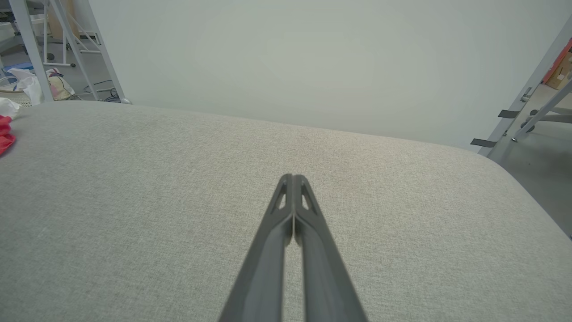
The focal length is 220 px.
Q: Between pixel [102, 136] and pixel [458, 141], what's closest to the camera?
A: pixel [102, 136]
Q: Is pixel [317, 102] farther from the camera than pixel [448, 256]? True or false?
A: True
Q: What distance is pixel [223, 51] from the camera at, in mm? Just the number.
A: 601
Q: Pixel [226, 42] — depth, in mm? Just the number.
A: 584
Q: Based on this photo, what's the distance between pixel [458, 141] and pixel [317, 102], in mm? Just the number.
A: 422
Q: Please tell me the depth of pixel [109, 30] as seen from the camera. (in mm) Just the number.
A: 631
